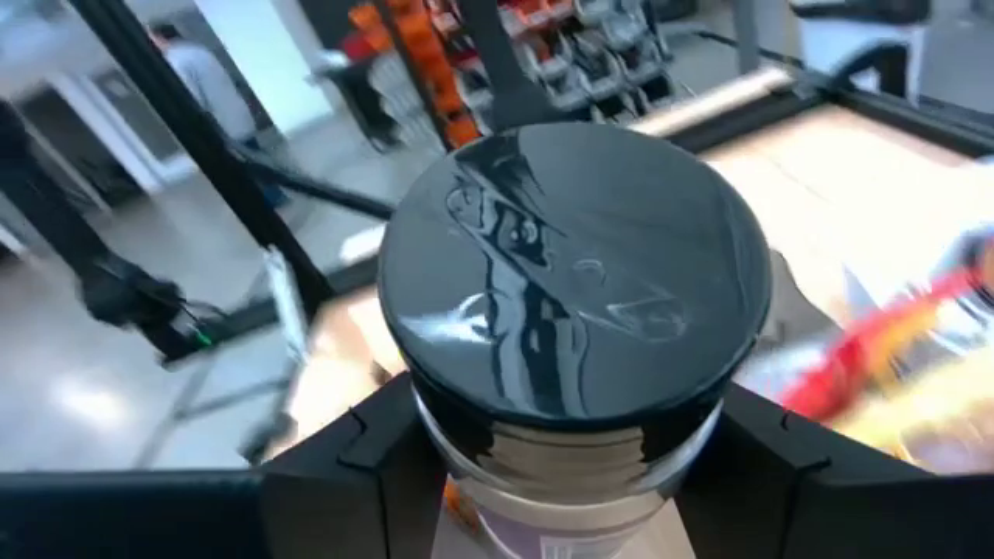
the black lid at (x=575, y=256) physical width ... 4.3 cm
